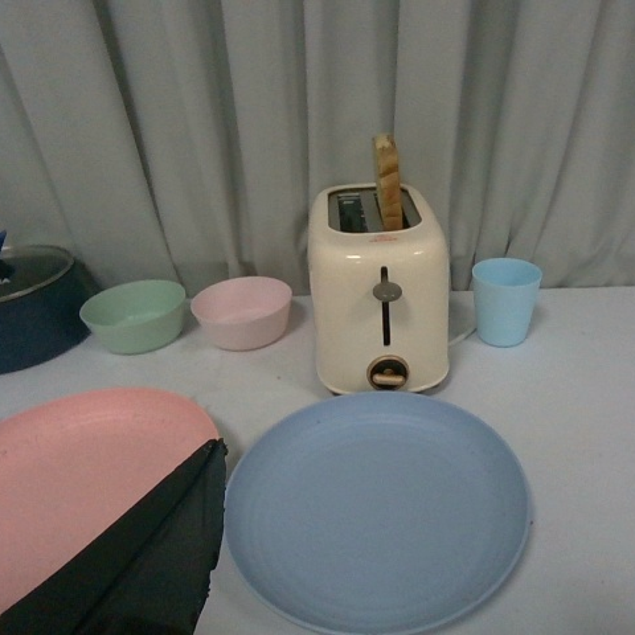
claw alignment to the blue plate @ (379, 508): left by 8 millimeters; down by 258 millimeters
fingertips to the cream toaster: 363 millimeters
